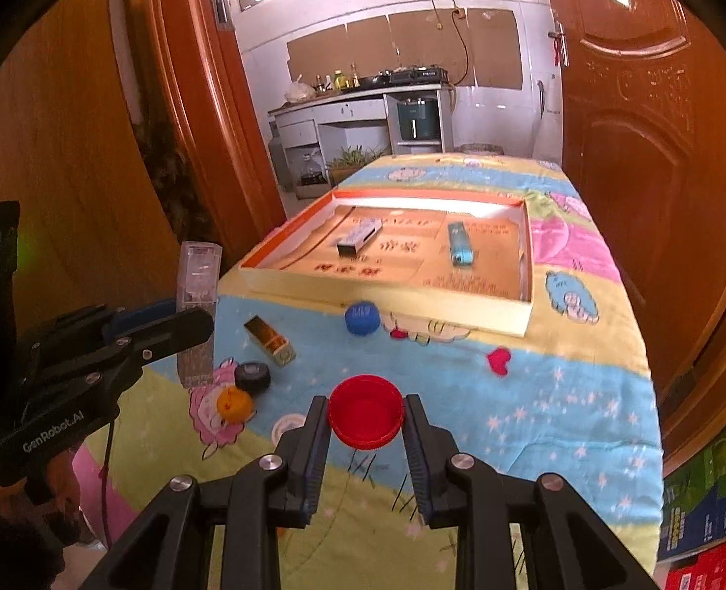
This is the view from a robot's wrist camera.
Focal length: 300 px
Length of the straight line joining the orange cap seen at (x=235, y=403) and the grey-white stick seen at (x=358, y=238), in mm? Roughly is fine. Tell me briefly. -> 237 mm or so.
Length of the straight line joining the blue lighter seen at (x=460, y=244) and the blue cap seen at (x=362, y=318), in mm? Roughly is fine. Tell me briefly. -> 142 mm or so.
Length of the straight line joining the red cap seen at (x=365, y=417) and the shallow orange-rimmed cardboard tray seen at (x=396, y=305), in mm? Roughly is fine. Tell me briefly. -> 157 mm or so.
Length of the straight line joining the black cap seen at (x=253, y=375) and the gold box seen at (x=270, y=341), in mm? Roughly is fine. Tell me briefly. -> 36 mm or so.
